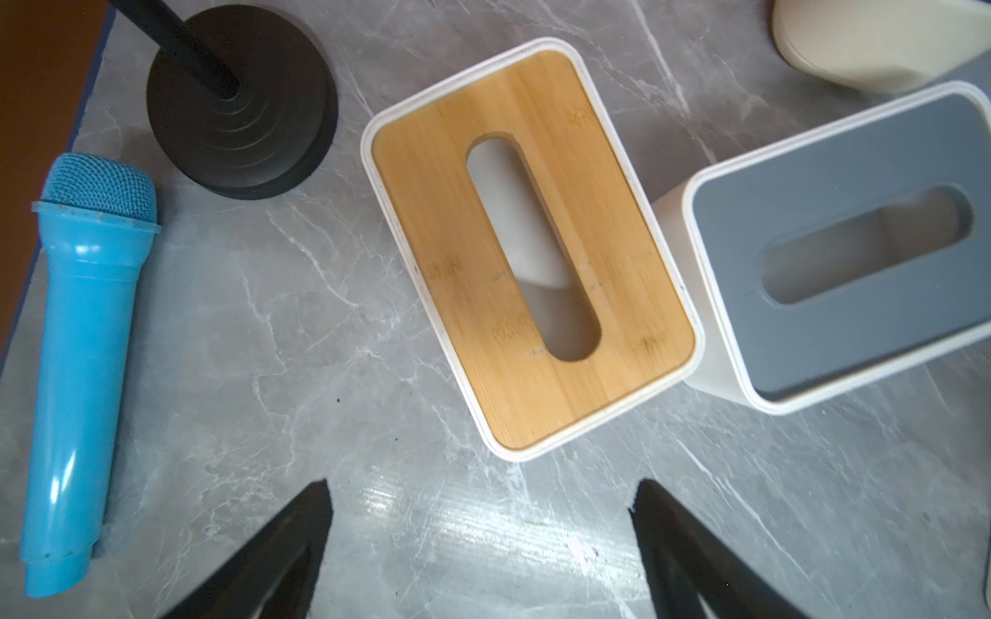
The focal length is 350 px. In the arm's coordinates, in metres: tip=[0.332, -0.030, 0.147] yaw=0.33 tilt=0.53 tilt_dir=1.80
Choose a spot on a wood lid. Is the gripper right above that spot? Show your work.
Wood lid: at (530, 246)
Going straight down, the gripper lands at: (475, 422)
Error right in the image ≈ 0.040 m
Error up in the image ≈ 0.095 m
Image right, in the arm's axes = (cos(yaw), sin(yaw)) = (cos(0.33), sin(0.33)) = (0.946, 0.324)
Image up, in the arm's axes = (-sin(yaw), cos(yaw)) = (-0.324, 0.946)
Move = error right × image right + error up × image up = 0.040 × (0.946, 0.324) + 0.095 × (-0.324, 0.946) = (0.007, 0.103) m
Target = tip + move = (0.332, -0.030) + (0.007, 0.103) = (0.339, 0.073) m
Length of the move = √(0.007² + 0.103²) = 0.103 m
Lined up (within 0.02 m)? 0.103 ≥ 0.02, so no
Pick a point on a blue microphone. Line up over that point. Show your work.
Blue microphone: at (86, 364)
Going straight down, the gripper lands at: (475, 422)
Error right in the image ≈ -0.218 m
Error up in the image ≈ 0.025 m
Image right, in the arm's axes = (cos(yaw), sin(yaw)) = (cos(0.33), sin(0.33)) = (0.946, 0.324)
Image up, in the arm's axes = (-sin(yaw), cos(yaw)) = (-0.324, 0.946)
Move = error right × image right + error up × image up = -0.218 × (0.946, 0.324) + 0.025 × (-0.324, 0.946) = (-0.214, -0.047) m
Target = tip + move = (0.332, -0.030) + (-0.214, -0.047) = (0.118, -0.077) m
Length of the move = √((-0.214)² + (-0.047)²) = 0.219 m
Lined up already (within 0.02 m)? 0.219 ≥ 0.02, so no
